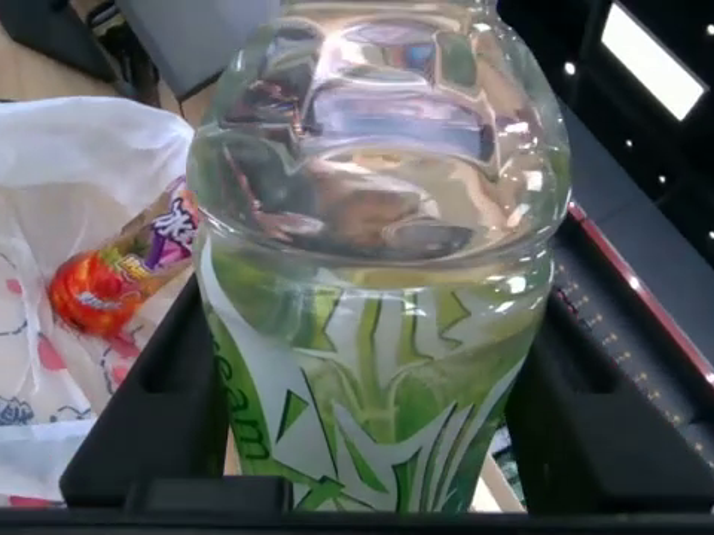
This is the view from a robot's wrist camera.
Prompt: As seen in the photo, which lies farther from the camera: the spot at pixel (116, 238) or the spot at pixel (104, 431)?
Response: spot at pixel (116, 238)

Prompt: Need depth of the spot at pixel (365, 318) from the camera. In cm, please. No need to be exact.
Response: 7

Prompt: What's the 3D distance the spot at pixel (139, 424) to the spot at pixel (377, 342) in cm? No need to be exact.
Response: 4

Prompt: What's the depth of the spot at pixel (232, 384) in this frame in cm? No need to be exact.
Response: 8

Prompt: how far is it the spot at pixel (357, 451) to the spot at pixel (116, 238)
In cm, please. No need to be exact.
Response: 32

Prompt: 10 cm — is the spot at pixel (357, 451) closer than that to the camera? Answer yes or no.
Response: yes

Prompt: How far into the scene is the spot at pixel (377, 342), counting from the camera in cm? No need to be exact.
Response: 7

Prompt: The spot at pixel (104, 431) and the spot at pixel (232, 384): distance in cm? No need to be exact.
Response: 2

